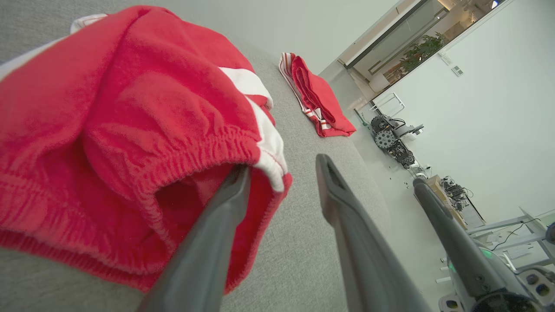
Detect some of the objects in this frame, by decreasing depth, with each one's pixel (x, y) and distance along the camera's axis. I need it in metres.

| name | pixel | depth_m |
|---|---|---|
| green potted plant | [418, 52] | 3.534 |
| black wheeled machine | [387, 131] | 2.389 |
| folded red garment | [317, 99] | 0.407 |

